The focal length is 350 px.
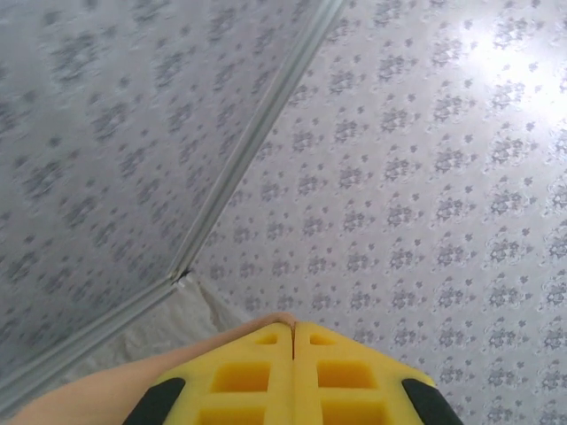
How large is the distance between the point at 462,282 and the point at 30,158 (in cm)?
66.4

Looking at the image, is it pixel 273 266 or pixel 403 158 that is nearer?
pixel 403 158

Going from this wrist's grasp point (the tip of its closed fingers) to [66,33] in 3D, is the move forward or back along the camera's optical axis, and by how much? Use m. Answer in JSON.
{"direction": "forward", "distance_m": 0.165}

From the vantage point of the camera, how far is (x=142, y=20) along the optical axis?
306mm

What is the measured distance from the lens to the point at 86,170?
376 millimetres

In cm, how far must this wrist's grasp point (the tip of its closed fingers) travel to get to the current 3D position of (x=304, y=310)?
71.3

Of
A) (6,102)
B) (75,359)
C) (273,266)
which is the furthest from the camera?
(273,266)

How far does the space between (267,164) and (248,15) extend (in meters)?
0.32

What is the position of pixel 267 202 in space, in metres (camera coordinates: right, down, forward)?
(-0.042, -0.023, 0.740)

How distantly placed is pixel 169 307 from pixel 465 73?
2.312 ft

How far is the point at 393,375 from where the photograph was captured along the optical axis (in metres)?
0.06

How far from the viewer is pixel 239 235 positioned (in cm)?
79.1

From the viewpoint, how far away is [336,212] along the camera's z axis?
68.9 cm

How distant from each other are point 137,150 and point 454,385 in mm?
726

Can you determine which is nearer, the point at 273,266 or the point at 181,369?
the point at 181,369

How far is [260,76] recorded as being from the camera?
0.57m

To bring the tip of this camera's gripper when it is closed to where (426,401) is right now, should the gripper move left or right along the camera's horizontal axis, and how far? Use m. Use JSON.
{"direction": "right", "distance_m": 0.021}

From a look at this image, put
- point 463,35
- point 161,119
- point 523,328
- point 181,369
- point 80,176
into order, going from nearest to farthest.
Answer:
point 181,369 → point 80,176 → point 161,119 → point 463,35 → point 523,328

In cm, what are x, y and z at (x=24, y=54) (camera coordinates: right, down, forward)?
(-18.8, -11.3, 24.5)

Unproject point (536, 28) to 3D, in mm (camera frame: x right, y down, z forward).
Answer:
(358, -265, 495)

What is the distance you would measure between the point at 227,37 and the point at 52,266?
0.37 metres

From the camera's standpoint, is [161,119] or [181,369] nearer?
[181,369]

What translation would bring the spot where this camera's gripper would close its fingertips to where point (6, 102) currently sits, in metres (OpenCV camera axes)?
(-0.212, -0.118, 0.165)

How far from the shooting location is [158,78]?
0.37 m

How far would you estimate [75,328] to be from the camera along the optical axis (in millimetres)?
610

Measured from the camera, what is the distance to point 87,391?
0.09m

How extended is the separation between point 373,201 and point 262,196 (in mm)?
231
